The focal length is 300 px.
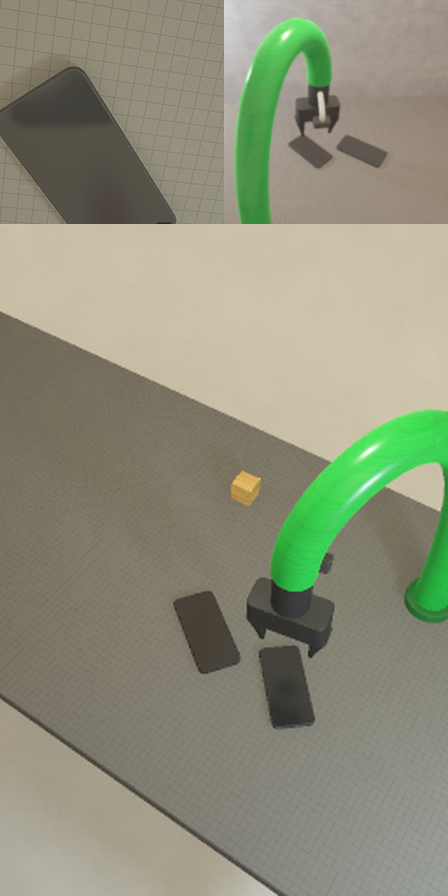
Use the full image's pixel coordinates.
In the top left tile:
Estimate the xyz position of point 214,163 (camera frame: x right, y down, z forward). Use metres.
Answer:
(0.076, 0.038, 0.230)

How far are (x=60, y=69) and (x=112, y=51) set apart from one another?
0.037 m

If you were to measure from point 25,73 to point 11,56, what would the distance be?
1.4 centimetres

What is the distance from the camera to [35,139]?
19.9cm

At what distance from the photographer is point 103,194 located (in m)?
0.215

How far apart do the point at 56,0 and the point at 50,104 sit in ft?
0.215

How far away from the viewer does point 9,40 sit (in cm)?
18.9

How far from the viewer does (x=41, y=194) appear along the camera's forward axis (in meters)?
0.218

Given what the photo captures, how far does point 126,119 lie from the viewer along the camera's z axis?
212 millimetres

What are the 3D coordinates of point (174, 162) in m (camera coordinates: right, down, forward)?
(0.046, 0.037, 0.225)

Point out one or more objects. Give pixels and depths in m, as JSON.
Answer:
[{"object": "phone", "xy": [80, 154], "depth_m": 0.206}]

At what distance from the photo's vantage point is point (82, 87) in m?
0.194

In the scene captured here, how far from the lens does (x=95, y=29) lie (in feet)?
0.638

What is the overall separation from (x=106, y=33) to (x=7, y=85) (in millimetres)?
73

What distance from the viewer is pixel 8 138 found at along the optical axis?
0.197 meters
